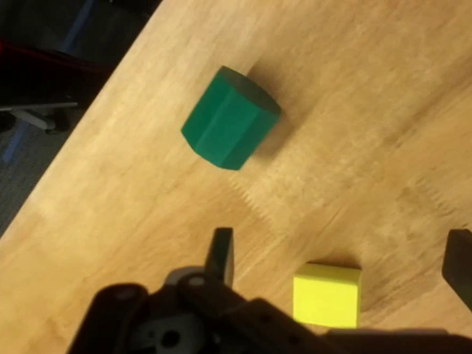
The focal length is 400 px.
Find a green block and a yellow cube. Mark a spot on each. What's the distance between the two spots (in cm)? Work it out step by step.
Green block: pixel (231, 119), depth ≈ 18.3 cm
Yellow cube: pixel (326, 297), depth ≈ 20.8 cm
Offset in the image plane ≈ 10.1 cm
Depth offset = 20.8 - 18.3 = 2.5 cm
Distance = √(offset in the image plane² + depth offset²) = √(10.1² + 2.5²) = 10.4 cm
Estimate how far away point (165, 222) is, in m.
0.263
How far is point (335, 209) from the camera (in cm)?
22.4
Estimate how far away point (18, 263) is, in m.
0.319
